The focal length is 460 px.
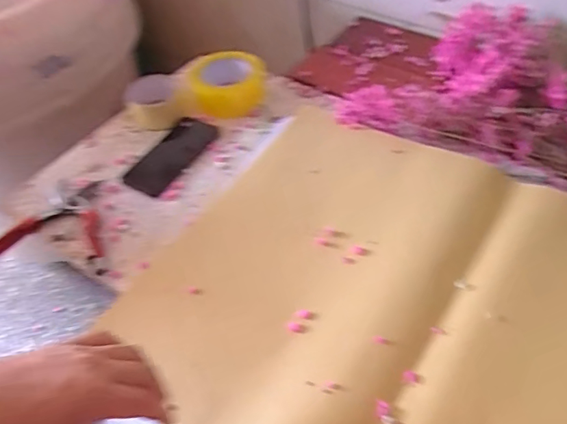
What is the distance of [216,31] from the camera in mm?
1323

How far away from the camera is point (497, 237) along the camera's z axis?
55.0 cm

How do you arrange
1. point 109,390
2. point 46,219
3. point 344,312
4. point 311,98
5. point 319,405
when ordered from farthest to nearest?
point 311,98 → point 46,219 → point 344,312 → point 319,405 → point 109,390

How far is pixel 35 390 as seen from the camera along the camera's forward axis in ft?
1.002

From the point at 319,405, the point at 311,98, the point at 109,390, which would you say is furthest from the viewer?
the point at 311,98

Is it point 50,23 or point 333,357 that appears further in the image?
point 50,23

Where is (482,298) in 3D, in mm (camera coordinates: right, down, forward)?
(224, 98, 503)

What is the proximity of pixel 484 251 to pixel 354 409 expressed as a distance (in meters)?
0.249

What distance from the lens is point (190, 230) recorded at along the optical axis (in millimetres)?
625

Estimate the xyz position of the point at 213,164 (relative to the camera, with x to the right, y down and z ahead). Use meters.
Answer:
(-0.105, -0.071, 0.729)

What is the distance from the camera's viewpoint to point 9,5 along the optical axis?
81.5 cm

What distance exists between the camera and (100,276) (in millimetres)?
597

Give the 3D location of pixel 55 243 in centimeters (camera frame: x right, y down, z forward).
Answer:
(-30.5, 4.5, 64.2)

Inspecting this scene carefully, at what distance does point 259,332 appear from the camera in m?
0.505

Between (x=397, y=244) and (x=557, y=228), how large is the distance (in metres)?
0.196

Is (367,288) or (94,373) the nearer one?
(94,373)

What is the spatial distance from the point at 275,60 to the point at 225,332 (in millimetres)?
929

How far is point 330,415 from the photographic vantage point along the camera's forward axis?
1.413 ft

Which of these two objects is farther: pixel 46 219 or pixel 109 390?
pixel 46 219

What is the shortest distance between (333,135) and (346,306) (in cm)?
30.0

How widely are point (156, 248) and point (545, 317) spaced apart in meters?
0.479

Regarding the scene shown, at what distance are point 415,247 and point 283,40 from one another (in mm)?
838

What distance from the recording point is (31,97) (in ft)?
2.957
